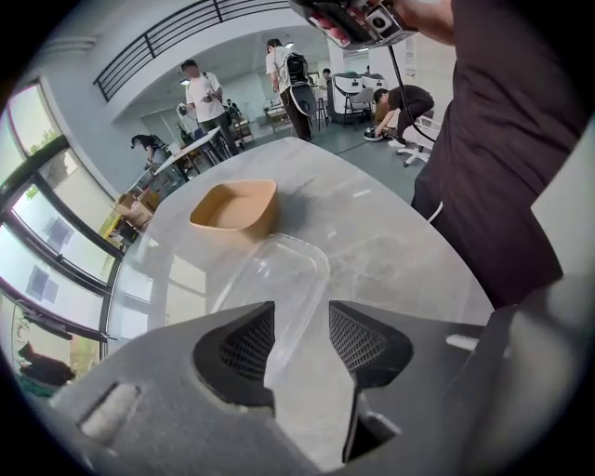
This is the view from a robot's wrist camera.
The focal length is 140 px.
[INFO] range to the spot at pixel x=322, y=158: 34.2 centimetres.
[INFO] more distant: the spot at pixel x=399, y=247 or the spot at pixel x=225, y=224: The spot at pixel x=225, y=224.
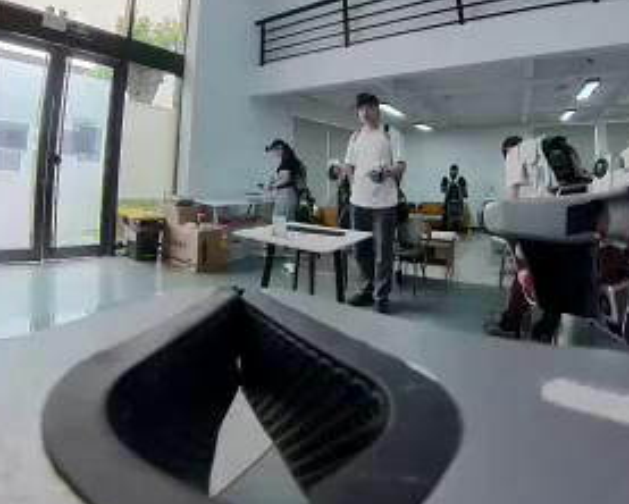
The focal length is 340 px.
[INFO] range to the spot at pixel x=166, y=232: 385.7 centimetres.
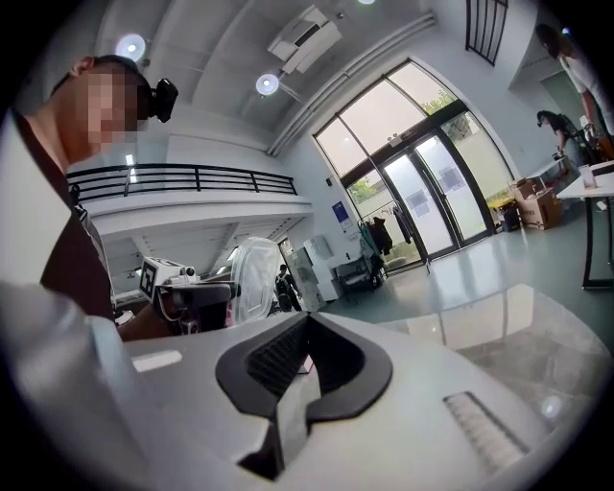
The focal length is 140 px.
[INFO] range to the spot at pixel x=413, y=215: 263.3 centimetres.
